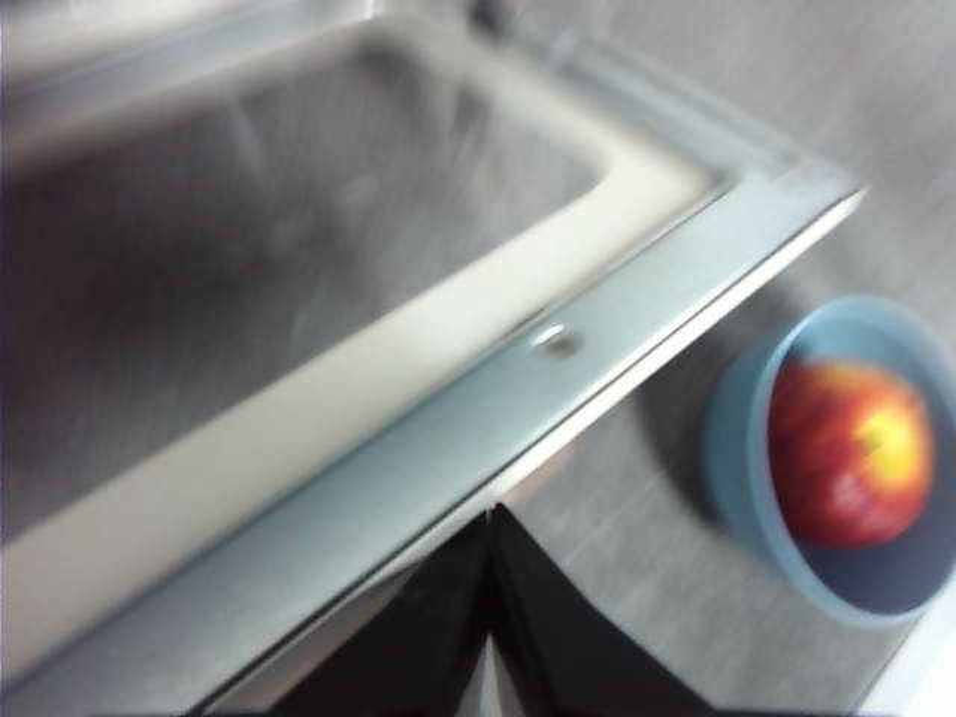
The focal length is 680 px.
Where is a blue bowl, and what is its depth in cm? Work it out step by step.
Position in the image: (740, 450)
Edge pixels: (829, 302), (829, 614)
Span in pixels = 614 - 302 = 312 px
Physical span: about 11.5 cm
Depth = focal length * physical span / span in pixels = 680 * 11.5 / 312 = 25.1 cm
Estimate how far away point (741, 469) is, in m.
0.255
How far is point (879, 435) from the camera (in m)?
0.250
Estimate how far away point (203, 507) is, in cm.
12.7
